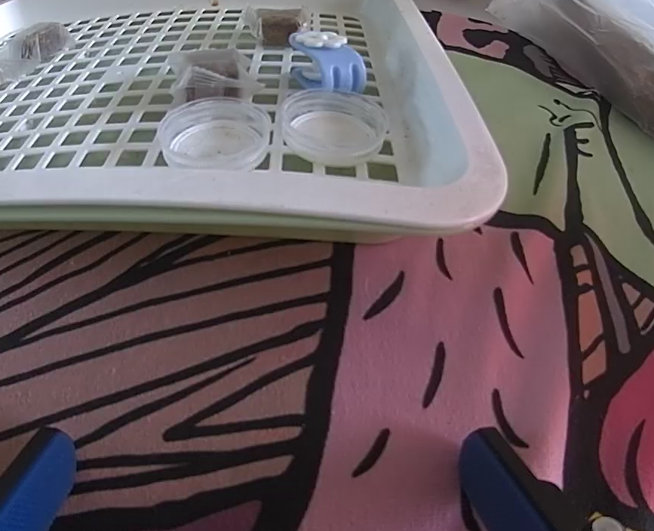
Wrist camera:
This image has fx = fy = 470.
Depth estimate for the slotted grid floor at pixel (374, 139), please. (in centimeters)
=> 17.8 centimeters.
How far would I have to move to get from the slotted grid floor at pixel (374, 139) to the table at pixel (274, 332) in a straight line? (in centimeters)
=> 8.9 centimeters.
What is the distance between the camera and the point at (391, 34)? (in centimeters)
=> 23.9 centimeters.
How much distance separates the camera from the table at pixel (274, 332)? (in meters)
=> 0.133 meters.
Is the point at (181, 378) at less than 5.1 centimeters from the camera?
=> Nope.
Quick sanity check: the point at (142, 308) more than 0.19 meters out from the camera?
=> Nope.
